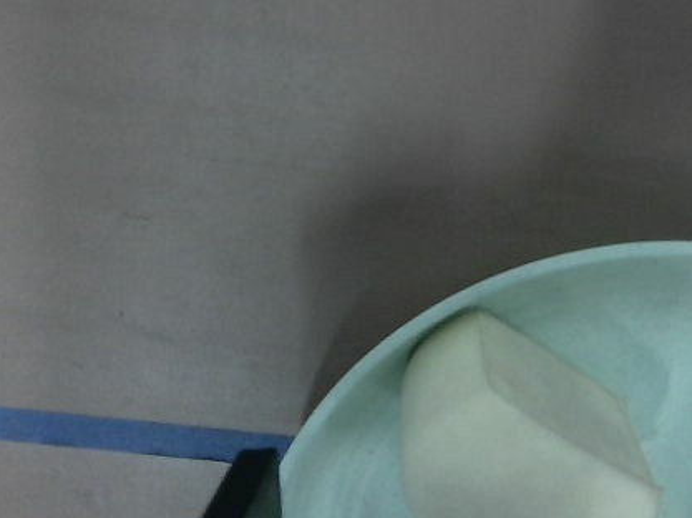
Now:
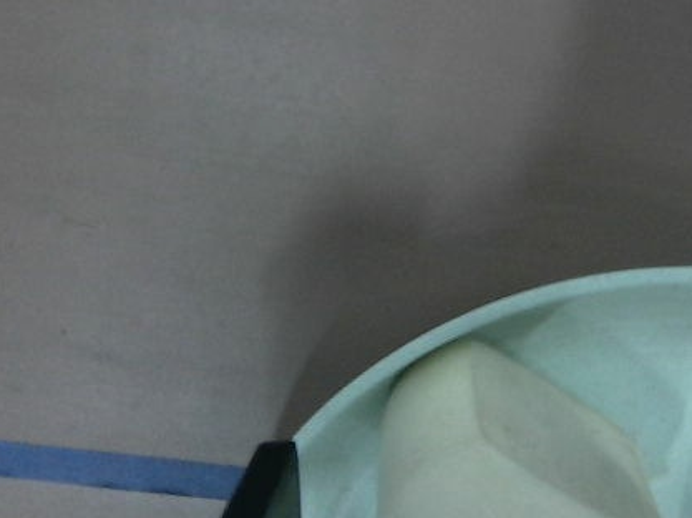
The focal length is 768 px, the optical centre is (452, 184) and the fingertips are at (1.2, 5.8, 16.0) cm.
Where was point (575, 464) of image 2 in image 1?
[571, 416]
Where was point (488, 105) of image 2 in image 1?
[492, 107]
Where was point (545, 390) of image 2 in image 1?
[544, 357]
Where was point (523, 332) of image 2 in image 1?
[524, 306]
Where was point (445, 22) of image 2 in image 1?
[455, 35]
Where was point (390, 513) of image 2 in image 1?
[410, 457]
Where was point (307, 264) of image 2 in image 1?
[334, 249]
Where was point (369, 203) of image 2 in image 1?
[388, 194]
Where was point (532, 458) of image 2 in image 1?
[534, 409]
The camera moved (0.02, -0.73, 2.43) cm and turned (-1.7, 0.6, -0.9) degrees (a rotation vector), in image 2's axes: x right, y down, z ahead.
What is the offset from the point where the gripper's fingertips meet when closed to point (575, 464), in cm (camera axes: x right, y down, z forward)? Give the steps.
Match in image 1: (571, 416)
Lens distortion: small
Corrected for the turn = (571, 416) rotated by (1.7, -0.6, 0.9) degrees = (558, 393)
Parallax in y = 393 - 464 = -71 px
Pixels from centre = 393 - 184 = 209 px
Depth = (focal length · move down - pixels from centre · move ahead) / parallax = (768 · (-0.73) - 209 · 2.43) / (-71) = (-560.64 - 507.87) / (-71) = -1068.51 / (-71) = 15.0 cm
Right of the camera = (x - centre x) · depth / focal length = (575 - 452) · 15.0 / 768 = 2.4 cm
Down from the camera = (y - centre y) · depth / focal length = (464 - 184) · 15.0 / 768 = 5.5 cm
Offset = (right, down, depth) - fingertips = (2.4, 5.5, 15.0) - (1.2, 5.8, 16.0) = (1.2, -0.3, -1.0) cm
Would the fingertips close on that exact spot? yes
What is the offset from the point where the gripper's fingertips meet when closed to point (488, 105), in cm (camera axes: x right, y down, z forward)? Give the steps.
Match in image 1: (492, 107)
Lens distortion: small
Corrected for the turn = (492, 107) rotated by (1.7, -0.6, 0.9) degrees = (485, 85)
Parallax in y = 85 - 105 = -20 px
Pixels from centre = 85 - 184 = -99 px
Depth = (focal length · move down - pixels from centre · move ahead) / parallax = (768 · (-0.73) - (-99) · 2.43) / (-20) = (-560.64 - (-240.57)) / (-20) = -320.07 / (-20) = 16.0 cm
Right of the camera = (x - centre x) · depth / focal length = (488 - 452) · 16.0 / 768 = 0.8 cm
Down from the camera = (y - centre y) · depth / focal length = (105 - 184) · 16.0 / 768 = -1.6 cm
Offset = (right, down, depth) - fingertips = (0.8, -1.6, 16.0) - (1.2, 5.8, 16.0) = (-0.4, -7.4, 0.0) cm
Would the fingertips close on that exact spot? no
